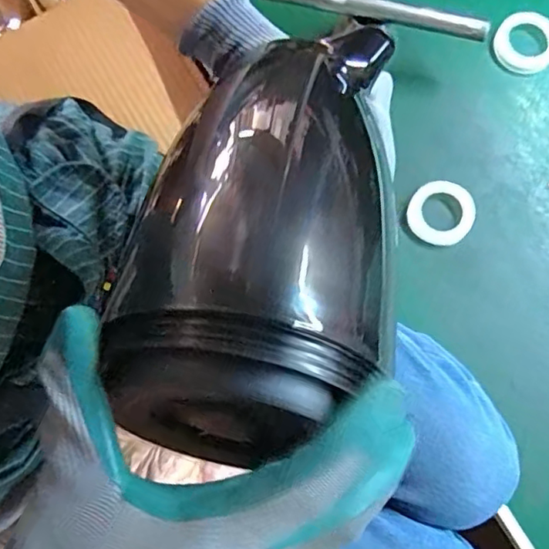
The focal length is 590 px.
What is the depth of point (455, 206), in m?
0.533
